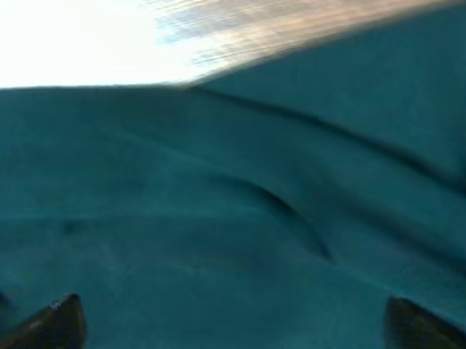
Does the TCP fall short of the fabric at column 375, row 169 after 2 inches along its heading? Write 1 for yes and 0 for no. 1
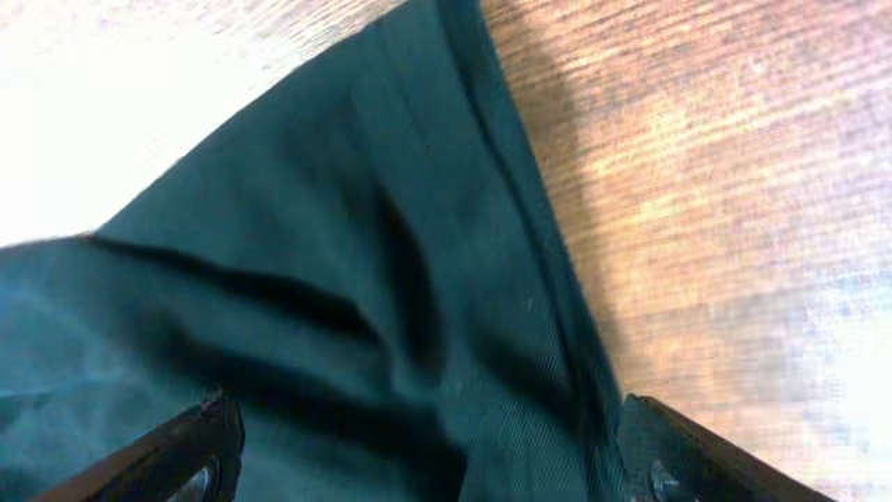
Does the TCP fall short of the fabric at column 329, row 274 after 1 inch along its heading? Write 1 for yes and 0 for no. 1
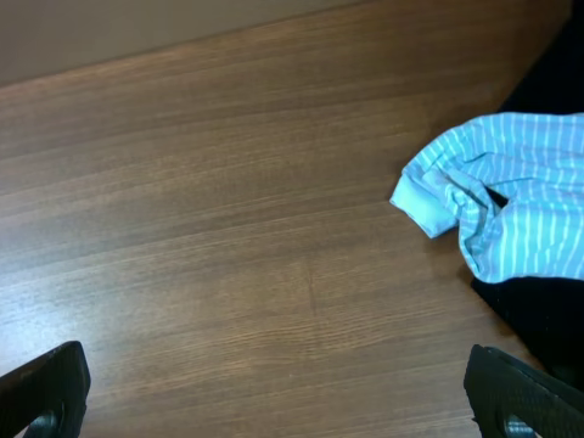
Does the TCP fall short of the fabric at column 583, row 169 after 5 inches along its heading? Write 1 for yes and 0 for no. 1
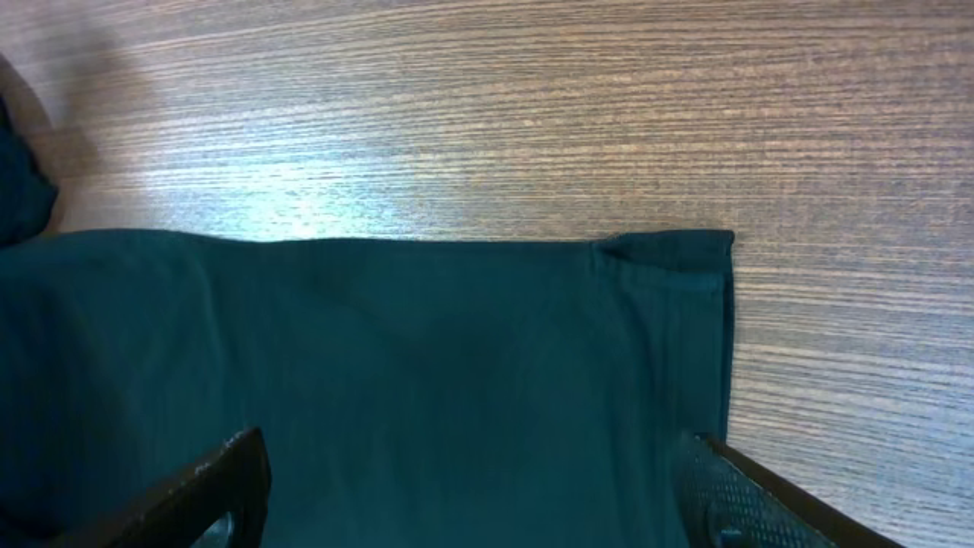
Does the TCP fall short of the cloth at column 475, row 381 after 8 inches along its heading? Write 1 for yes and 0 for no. 0
